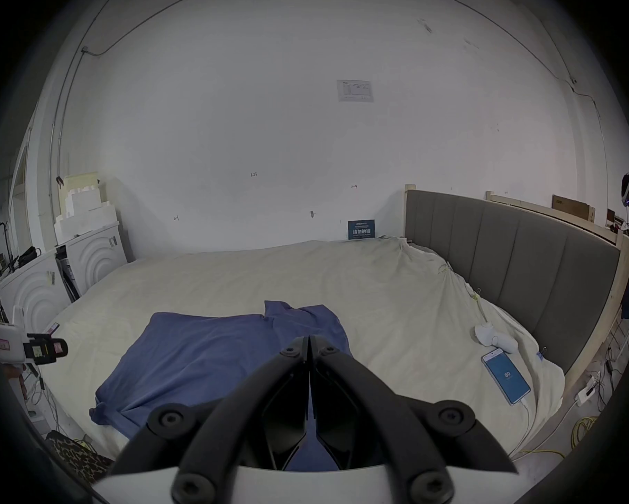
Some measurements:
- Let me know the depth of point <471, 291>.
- Maybe 19.4 in.
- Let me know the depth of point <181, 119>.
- Maybe 37.5 in.
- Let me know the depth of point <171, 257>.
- Maybe 43.8 in.
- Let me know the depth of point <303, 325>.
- Maybe 18.6 in.
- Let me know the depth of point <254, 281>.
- Maybe 29.9 in.
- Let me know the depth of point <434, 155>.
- Maybe 42.9 in.
